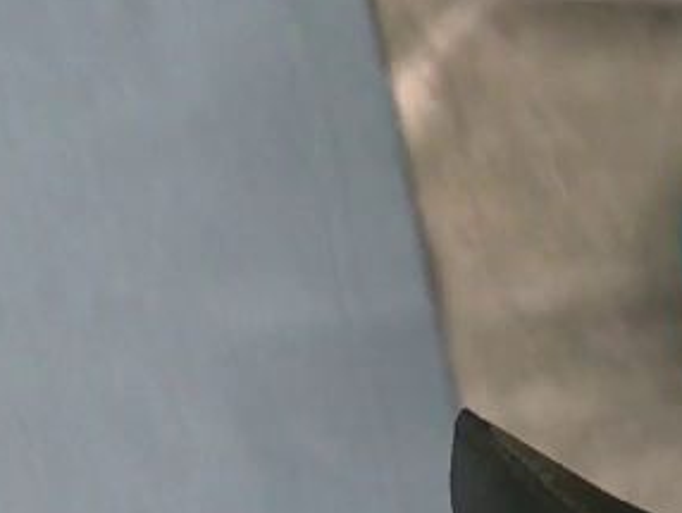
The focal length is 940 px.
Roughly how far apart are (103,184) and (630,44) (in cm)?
13.7

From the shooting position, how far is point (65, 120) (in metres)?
0.25

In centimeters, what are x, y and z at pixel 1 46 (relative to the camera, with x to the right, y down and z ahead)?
(-9.2, -5.7, 24.9)

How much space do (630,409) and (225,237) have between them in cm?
11.3

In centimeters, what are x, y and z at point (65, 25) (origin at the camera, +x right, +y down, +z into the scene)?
(-7.4, -6.2, 24.8)

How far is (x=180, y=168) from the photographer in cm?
24.8

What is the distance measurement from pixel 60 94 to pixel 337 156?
0.08 meters

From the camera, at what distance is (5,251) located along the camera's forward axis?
0.25m

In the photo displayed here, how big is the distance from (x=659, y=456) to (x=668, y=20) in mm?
107

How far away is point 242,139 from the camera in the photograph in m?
0.25

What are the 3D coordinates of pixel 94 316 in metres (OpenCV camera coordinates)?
(-0.068, 0.016, 0.252)

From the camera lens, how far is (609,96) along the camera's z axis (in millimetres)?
241

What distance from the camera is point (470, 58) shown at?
0.796ft

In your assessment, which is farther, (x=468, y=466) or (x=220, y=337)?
(x=220, y=337)

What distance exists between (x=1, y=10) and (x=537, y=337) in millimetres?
166

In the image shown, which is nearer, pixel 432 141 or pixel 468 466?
pixel 468 466

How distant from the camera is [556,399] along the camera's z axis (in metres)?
0.25

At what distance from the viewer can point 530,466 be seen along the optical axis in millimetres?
120

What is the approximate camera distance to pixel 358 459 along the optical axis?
0.25 metres

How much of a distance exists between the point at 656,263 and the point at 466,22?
7.6cm

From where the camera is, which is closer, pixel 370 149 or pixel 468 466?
pixel 468 466
